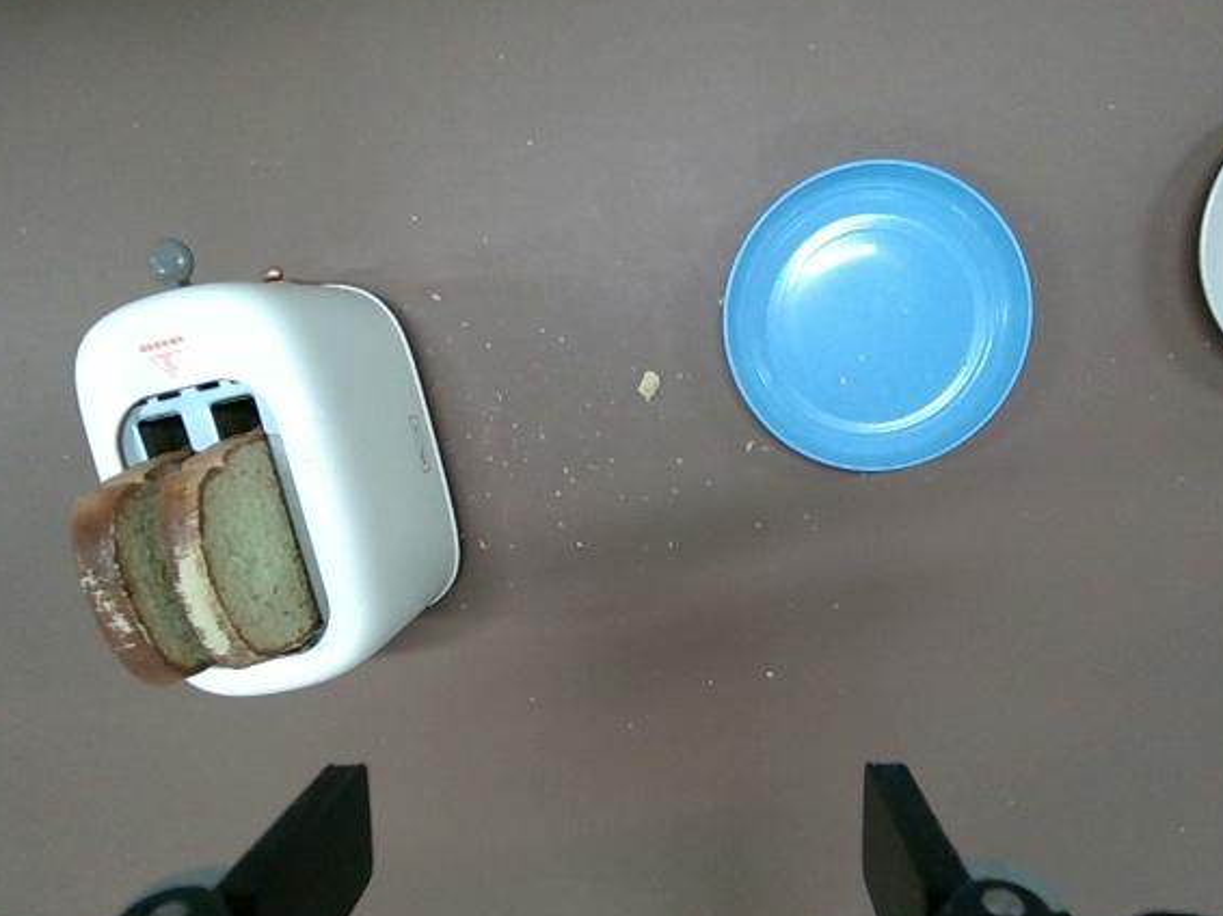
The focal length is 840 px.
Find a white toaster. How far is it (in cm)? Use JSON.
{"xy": [202, 364], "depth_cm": 42.6}
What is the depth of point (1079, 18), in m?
0.528
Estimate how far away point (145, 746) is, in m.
0.641
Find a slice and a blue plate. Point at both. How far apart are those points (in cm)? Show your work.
Slice: pixel (236, 562), depth ≈ 39.6 cm
Blue plate: pixel (878, 284), depth ≈ 55.0 cm
Offset in the image plane ≈ 38.0 cm
Depth offset = 55.0 - 39.6 = 15.4 cm
Distance = √(offset in the image plane² + depth offset²) = √(38.0² + 15.4²) = 41.0 cm
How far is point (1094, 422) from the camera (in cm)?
56.7
